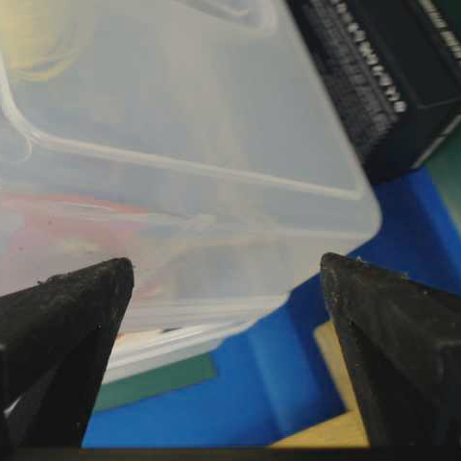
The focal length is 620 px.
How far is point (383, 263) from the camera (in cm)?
38.3
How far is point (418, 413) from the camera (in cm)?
11.7
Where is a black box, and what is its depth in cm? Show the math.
Pixel: (401, 79)
Opposite edges: (331, 94), (455, 35)
Apparent size = √((455 − 331)² + (94 − 35)²) = 137 px
Real size ≈ 7.6 cm
Distance from the camera = focal length × real size / apparent size = 620 × 7.6 / 137 = 34.4 cm
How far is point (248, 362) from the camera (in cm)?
35.3
